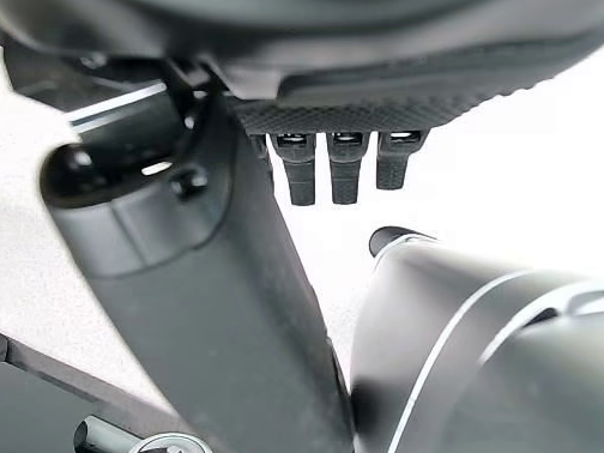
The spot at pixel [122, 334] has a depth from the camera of 7.1 centimetres.
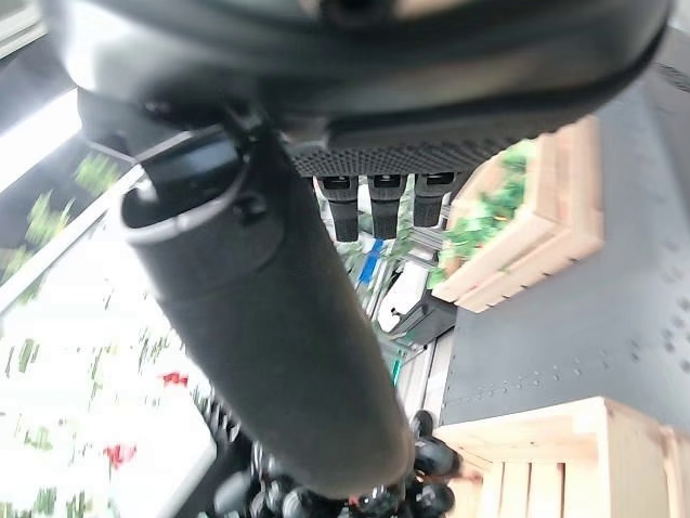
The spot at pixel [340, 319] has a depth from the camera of 7.0 centimetres.
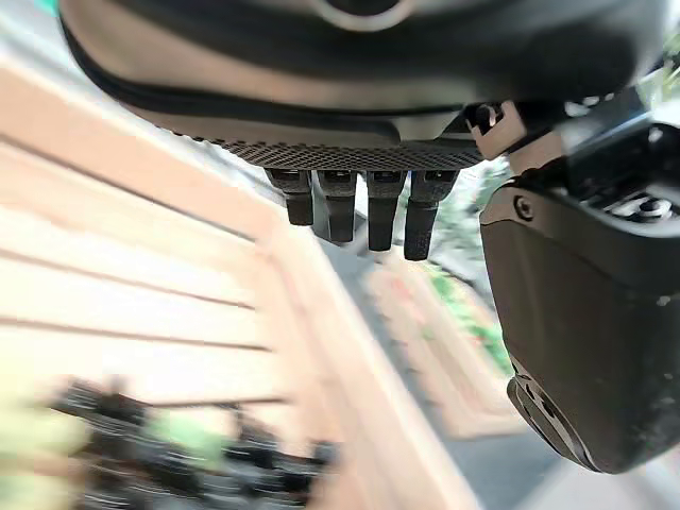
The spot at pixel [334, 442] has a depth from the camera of 31.1 centimetres.
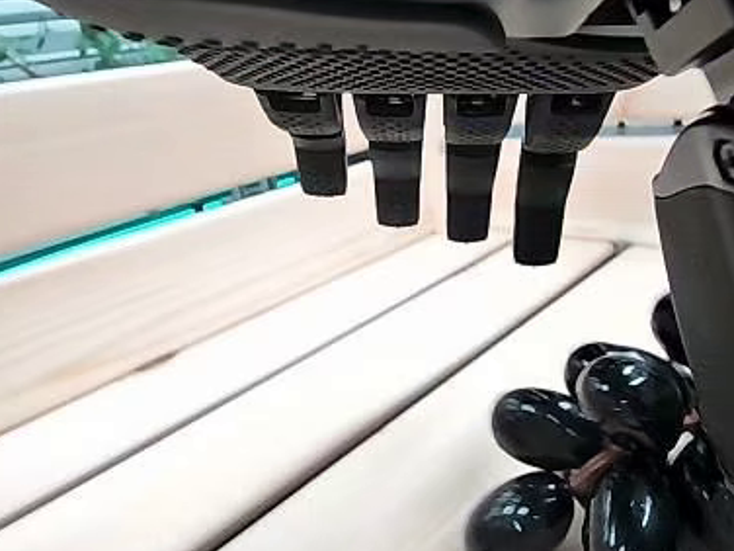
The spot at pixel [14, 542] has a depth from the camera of 19.1 centimetres.
